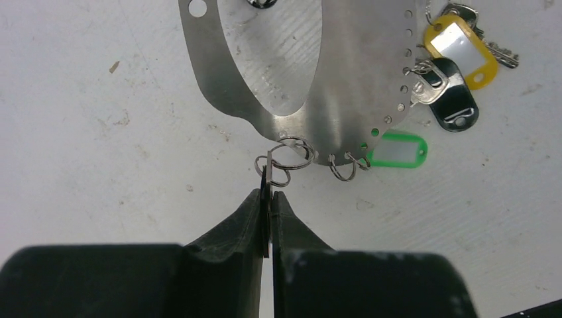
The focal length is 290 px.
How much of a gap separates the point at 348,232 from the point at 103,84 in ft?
0.743

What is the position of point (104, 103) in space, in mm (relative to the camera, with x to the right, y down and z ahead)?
(-142, -48, 230)

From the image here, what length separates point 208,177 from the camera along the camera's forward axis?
23.7cm

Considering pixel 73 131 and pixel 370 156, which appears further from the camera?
pixel 73 131

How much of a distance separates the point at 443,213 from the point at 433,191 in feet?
0.066

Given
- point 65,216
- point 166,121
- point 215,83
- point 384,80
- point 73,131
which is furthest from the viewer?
point 65,216

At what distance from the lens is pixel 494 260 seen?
0.693 feet

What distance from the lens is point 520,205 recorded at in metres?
0.192

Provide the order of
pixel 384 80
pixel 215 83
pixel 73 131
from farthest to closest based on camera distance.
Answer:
pixel 73 131 → pixel 215 83 → pixel 384 80

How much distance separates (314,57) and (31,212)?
0.333 metres

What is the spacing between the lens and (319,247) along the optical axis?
7.5cm

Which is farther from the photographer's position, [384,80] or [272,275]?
[384,80]

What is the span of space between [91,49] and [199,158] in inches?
4.50

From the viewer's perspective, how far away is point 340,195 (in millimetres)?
217

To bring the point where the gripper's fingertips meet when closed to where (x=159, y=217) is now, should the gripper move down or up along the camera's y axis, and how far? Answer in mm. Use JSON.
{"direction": "down", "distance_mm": 34}

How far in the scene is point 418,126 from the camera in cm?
18.6

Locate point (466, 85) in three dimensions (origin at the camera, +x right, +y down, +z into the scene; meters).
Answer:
(0.109, -0.045, 0.166)

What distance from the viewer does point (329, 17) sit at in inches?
6.49

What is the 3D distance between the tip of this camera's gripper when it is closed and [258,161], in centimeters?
7.1

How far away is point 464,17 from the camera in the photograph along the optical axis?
156 millimetres

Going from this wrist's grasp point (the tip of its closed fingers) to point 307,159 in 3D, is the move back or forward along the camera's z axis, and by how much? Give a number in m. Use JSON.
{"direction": "forward", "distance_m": 0.047}

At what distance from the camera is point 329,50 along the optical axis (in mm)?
170

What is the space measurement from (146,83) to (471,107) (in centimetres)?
22.1

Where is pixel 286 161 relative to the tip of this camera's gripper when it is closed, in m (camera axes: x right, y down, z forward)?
(0.010, -0.018, 0.063)

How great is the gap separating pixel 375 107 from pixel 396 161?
4.7cm

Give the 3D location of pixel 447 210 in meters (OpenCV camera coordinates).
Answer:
(0.121, 0.034, 0.204)
